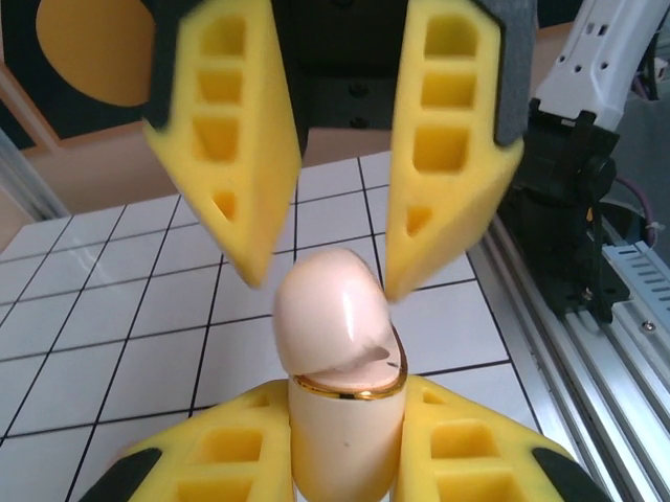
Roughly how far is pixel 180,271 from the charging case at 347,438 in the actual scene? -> 52.0 centimeters
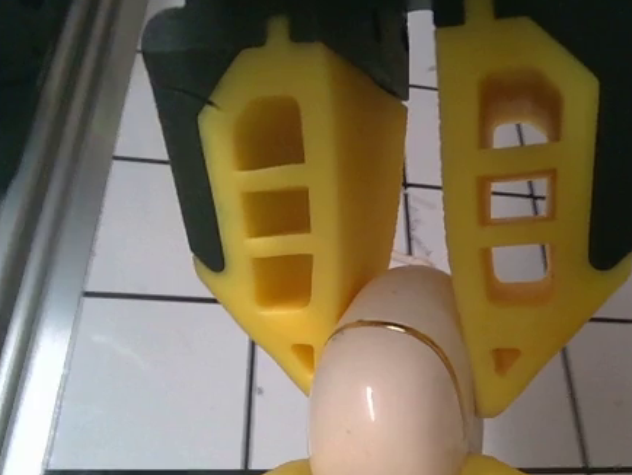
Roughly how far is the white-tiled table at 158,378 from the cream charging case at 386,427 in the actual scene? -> 27.1 centimeters
